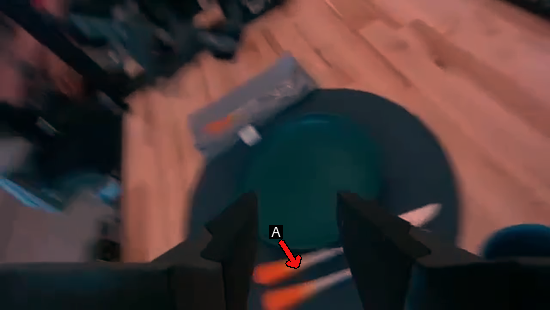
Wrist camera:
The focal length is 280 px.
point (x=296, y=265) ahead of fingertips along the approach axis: 0.180 m
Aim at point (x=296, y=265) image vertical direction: down
